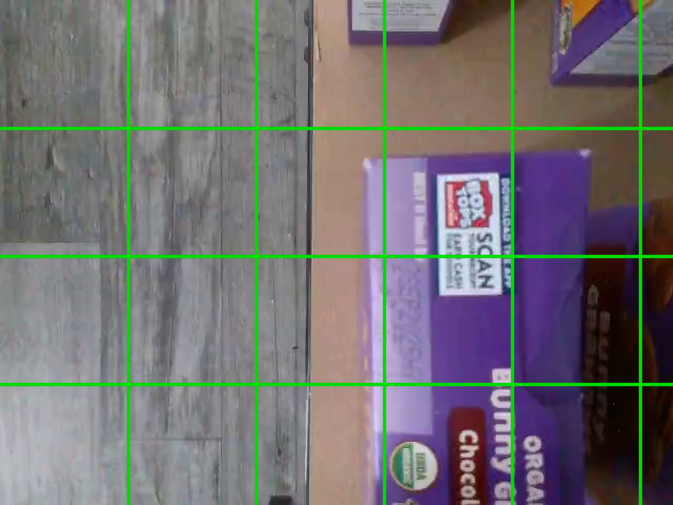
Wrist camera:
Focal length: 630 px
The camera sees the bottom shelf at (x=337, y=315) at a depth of 33 cm.
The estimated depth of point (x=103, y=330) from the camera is 40 cm.
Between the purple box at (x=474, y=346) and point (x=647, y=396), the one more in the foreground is the purple box at (x=474, y=346).
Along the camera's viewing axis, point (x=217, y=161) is 40 cm out.
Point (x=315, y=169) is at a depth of 33 cm.
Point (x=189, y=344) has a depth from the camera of 40 cm.
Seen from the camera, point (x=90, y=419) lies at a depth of 40 cm.
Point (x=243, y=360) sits 40 cm from the camera.
